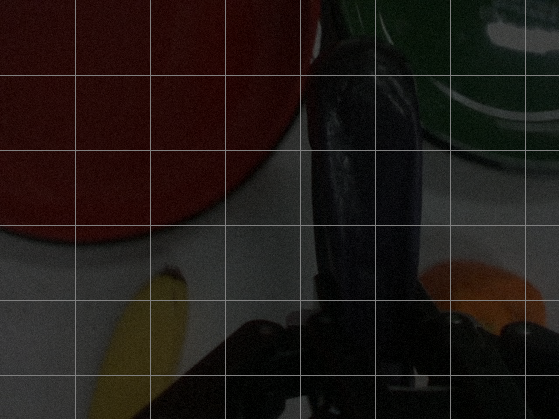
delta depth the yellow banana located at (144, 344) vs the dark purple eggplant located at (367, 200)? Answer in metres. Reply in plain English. The range offset of the yellow banana located at (144, 344) beyond the dark purple eggplant located at (367, 200) is 0.117 meters.
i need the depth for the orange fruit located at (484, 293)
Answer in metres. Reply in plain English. Measured from the camera, the orange fruit located at (484, 293) is 0.236 meters away.
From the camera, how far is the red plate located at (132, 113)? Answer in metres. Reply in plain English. The red plate located at (132, 113) is at a depth of 0.299 meters.
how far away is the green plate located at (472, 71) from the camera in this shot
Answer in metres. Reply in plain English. The green plate located at (472, 71) lies at roughly 0.289 meters from the camera.
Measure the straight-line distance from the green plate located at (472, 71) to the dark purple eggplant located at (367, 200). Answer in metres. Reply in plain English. Measured point to point, the green plate located at (472, 71) and the dark purple eggplant located at (367, 200) are 0.176 meters apart.
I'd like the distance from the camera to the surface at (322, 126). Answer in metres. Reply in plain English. The estimated depth of the surface at (322, 126) from the camera is 0.148 meters.
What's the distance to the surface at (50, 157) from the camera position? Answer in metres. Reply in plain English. The photo places the surface at (50, 157) at a depth of 0.298 meters.
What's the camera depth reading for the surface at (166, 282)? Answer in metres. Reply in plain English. The range from the camera to the surface at (166, 282) is 0.273 meters.
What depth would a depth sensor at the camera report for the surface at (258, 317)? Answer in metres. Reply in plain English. The distance from the camera to the surface at (258, 317) comes out to 0.291 meters.
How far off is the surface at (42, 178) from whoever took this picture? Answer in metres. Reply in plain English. The distance from the camera to the surface at (42, 178) comes out to 0.295 meters.
